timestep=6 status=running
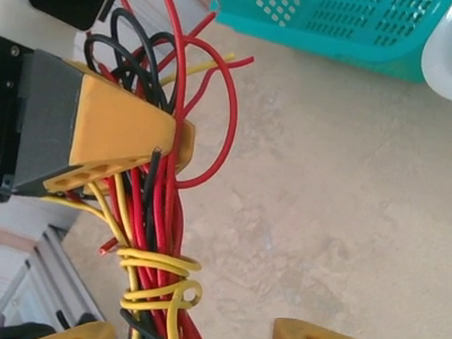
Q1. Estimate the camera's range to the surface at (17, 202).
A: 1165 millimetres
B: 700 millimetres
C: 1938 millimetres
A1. B: 700 millimetres

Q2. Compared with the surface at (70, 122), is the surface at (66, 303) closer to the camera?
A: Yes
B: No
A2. B: No

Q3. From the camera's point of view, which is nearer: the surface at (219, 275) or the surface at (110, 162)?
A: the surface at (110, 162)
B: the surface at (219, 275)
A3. A: the surface at (110, 162)

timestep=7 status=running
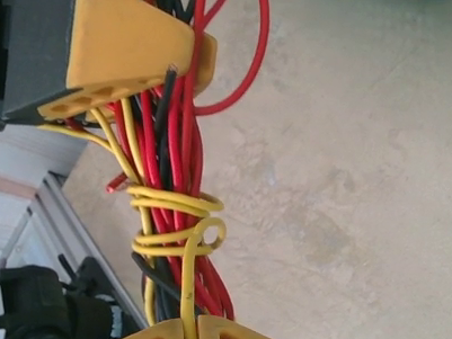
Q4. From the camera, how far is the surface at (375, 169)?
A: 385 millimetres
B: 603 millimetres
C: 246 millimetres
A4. A: 385 millimetres

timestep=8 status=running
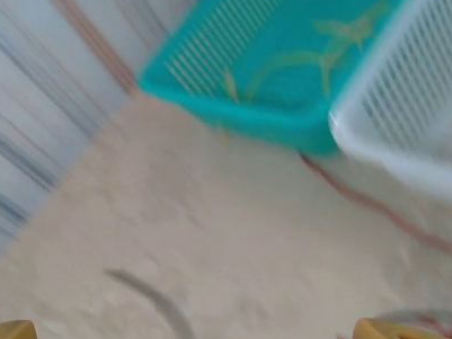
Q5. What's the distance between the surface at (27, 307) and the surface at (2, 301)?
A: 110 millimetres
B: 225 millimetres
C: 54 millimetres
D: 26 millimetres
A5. C: 54 millimetres

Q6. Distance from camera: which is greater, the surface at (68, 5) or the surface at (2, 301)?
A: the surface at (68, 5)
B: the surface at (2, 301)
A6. A: the surface at (68, 5)

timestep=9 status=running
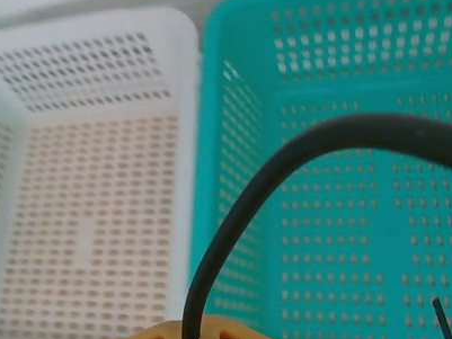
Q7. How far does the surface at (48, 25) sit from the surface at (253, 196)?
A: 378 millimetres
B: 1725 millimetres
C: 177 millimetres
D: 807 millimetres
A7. A: 378 millimetres

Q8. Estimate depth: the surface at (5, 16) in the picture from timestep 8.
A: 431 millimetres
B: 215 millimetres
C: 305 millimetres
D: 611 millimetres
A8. D: 611 millimetres

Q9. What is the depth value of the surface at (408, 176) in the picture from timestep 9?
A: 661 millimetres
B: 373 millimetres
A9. B: 373 millimetres

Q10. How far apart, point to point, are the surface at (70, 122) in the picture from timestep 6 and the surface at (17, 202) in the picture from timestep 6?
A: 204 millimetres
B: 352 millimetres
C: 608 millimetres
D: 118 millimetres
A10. C: 608 millimetres

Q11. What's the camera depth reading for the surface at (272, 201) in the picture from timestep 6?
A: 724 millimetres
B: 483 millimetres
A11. B: 483 millimetres

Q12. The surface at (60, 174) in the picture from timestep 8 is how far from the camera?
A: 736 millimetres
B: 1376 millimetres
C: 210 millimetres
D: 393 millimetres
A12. A: 736 millimetres

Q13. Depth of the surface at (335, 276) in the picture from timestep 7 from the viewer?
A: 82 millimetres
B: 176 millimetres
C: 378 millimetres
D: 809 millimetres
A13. C: 378 millimetres

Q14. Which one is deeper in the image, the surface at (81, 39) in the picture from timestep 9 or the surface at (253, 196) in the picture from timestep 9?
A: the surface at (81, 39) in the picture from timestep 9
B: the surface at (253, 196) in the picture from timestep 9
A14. A: the surface at (81, 39) in the picture from timestep 9

